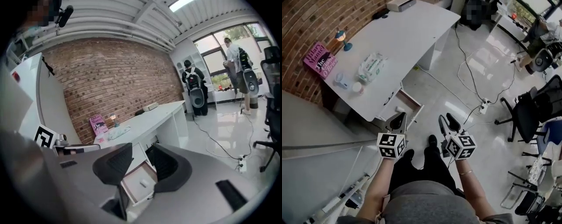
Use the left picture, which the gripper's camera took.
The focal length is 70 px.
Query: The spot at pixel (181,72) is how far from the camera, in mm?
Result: 2094 millimeters
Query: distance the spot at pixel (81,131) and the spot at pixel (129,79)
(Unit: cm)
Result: 107 centimeters
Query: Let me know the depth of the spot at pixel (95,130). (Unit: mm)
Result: 680 millimeters
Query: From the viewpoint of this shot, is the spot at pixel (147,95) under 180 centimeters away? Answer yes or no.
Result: yes
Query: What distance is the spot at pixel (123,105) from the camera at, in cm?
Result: 100 centimeters
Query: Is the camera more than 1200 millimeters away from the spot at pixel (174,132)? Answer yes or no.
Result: no
